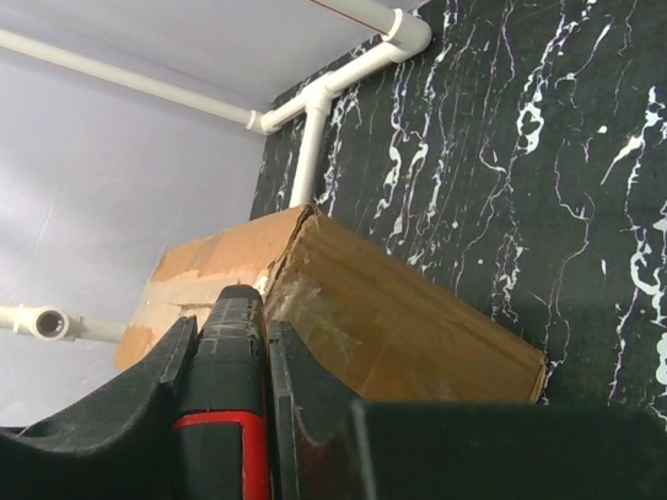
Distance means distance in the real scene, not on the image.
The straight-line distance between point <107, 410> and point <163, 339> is 4.4 cm.
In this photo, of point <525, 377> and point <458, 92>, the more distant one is point <458, 92>.
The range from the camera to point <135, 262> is 87.0 cm.
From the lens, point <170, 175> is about 89.8 cm away.
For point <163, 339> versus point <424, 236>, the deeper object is point <424, 236>.
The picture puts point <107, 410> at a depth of 7.8 cm.
